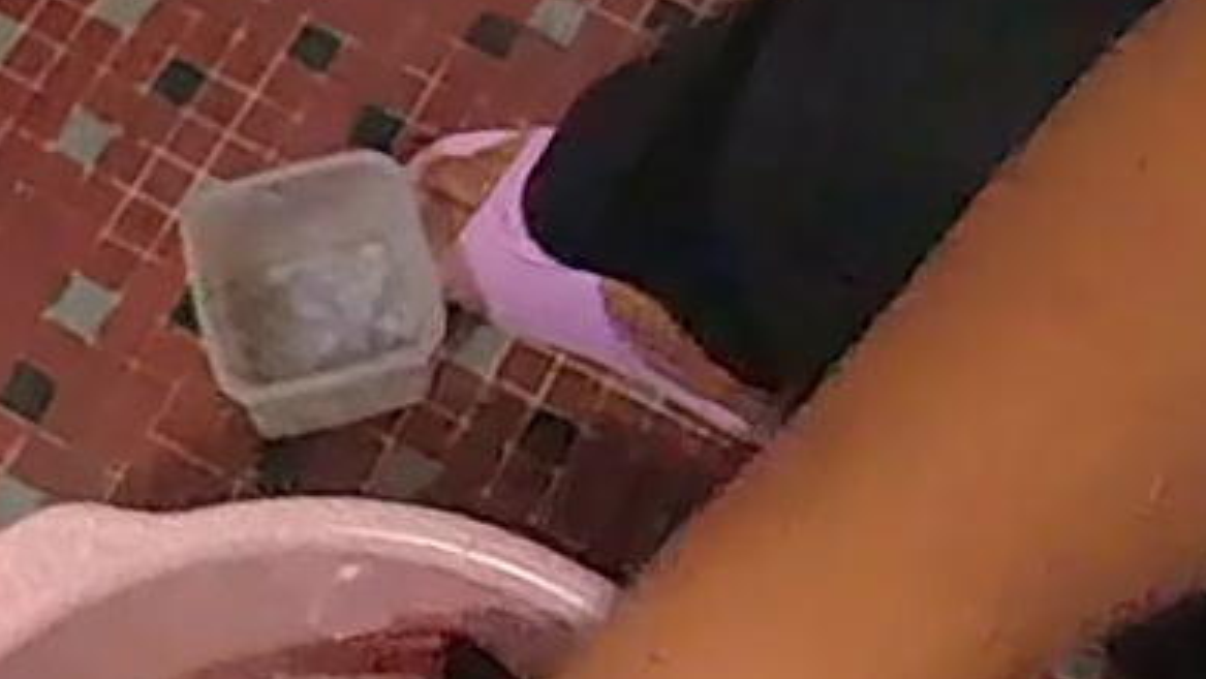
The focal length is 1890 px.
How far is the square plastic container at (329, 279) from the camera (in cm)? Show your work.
Endpoints: (287, 164), (347, 427)
Physical span ~ 12.3 cm
Span in the image = sqrt((347 - 287)**2 + (427 - 164)**2) = 270 px
Distance = focal length * physical span / span in the image = 1890 * 12.3 / 270 = 86.1 cm
